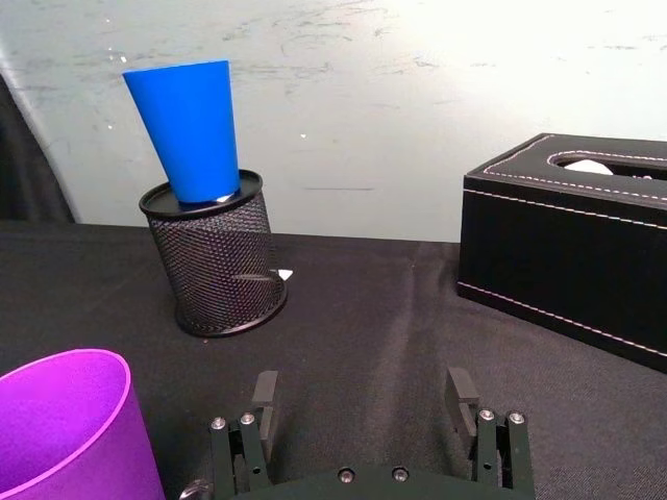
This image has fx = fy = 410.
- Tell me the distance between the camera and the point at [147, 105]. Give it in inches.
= 9.3
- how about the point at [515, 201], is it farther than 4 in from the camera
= Yes.
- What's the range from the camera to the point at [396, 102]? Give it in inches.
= 23.3
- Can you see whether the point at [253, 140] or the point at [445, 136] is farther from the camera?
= point at [253, 140]
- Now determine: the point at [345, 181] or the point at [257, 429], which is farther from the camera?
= point at [345, 181]
